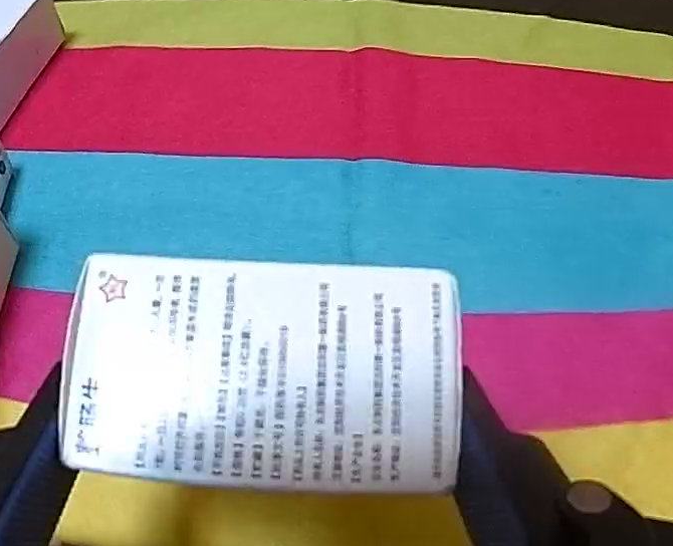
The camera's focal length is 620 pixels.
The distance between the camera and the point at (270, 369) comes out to 0.099m.
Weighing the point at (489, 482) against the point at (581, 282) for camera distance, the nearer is the point at (489, 482).
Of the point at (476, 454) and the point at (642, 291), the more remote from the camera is the point at (642, 291).
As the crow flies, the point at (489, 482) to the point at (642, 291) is 0.157m.
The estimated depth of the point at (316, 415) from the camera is 0.097m.
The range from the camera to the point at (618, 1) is 0.311m.
